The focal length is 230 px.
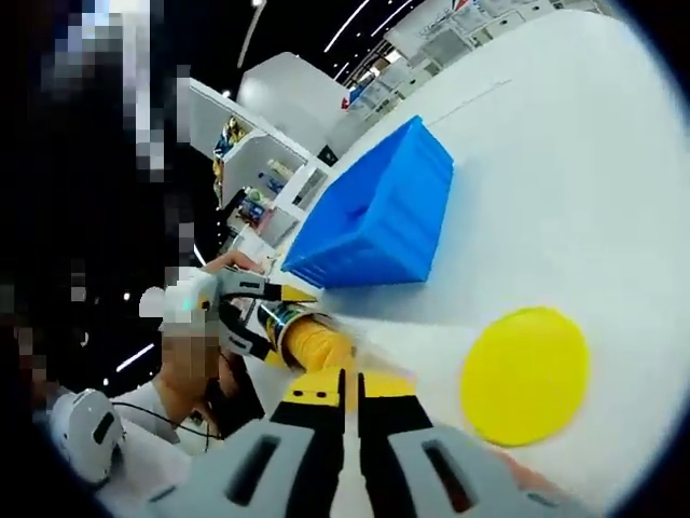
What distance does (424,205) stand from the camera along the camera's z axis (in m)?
0.186

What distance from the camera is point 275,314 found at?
0.243 metres

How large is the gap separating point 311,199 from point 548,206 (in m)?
1.217

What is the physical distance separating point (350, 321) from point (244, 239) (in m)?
1.046

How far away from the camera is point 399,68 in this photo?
5.660 feet

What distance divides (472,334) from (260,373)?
43.3cm

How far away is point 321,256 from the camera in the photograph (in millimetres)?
205

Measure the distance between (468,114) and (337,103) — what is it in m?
3.139

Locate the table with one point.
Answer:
(603, 173)

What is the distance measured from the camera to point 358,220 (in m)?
0.377

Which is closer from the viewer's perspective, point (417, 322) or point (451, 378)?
point (451, 378)

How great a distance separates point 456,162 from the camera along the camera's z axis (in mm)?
235

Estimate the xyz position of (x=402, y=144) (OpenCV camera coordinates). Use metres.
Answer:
(0.040, -0.102, 0.179)

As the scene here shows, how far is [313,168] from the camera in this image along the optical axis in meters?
1.188

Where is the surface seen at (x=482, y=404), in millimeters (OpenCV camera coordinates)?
(62, 71, 83)

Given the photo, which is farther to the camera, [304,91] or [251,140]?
[304,91]

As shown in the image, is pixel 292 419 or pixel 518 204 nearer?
pixel 292 419

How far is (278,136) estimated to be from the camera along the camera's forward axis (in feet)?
3.570
